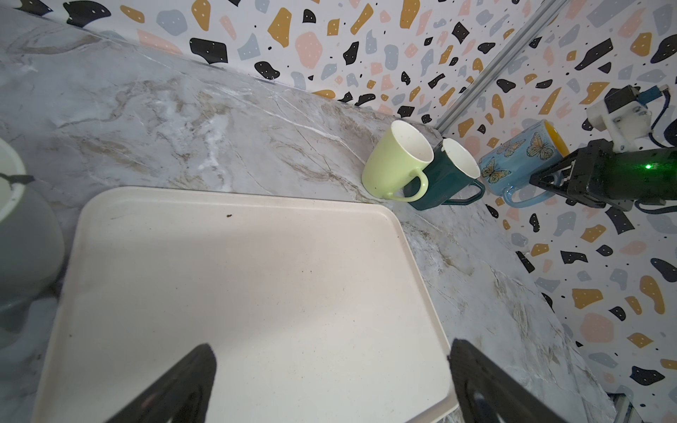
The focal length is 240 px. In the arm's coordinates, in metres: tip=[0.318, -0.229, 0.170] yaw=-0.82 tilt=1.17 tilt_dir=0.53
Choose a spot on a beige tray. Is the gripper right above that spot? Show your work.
Beige tray: pixel (290, 281)
Where the gripper would land: (252, 385)
Gap right in the picture ≈ 0.022 m
Gap up in the picture ≈ 0.093 m
Picture right, in the arm's axes = (cos(yaw), sin(yaw)) = (cos(-0.82), sin(-0.82)) = (0.682, -0.731)
Picture up, in the arm's axes = (-sin(yaw), cos(yaw)) = (0.731, 0.682)
Move = gap right × picture right + gap up × picture up = 0.022 × (0.682, -0.731) + 0.093 × (0.731, 0.682) = (0.083, 0.047) m
New position = tip + move = (0.318, -0.229) + (0.083, 0.047) = (0.401, -0.182) m
Length of the move = √(0.083² + 0.047²) = 0.095 m
Lined up (within 0.02 m)? 0.095 ≥ 0.02, so no
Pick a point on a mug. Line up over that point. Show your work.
Mug: pixel (398, 160)
Where the gripper would land: (252, 385)
Gap right in the picture ≈ 0.141 m
Gap up in the picture ≈ 0.258 m
Picture right, in the arm's axes = (cos(yaw), sin(yaw)) = (cos(-0.82), sin(-0.82)) = (0.682, -0.731)
Picture up, in the arm's axes = (-sin(yaw), cos(yaw)) = (0.731, 0.682)
Move = gap right × picture right + gap up × picture up = 0.141 × (0.682, -0.731) + 0.258 × (0.731, 0.682) = (0.285, 0.073) m
New position = tip + move = (0.318, -0.229) + (0.285, 0.073) = (0.603, -0.156) m
Length of the move = √(0.285² + 0.073²) = 0.294 m
Lined up already (within 0.02 m)? 0.294 ≥ 0.02, so no
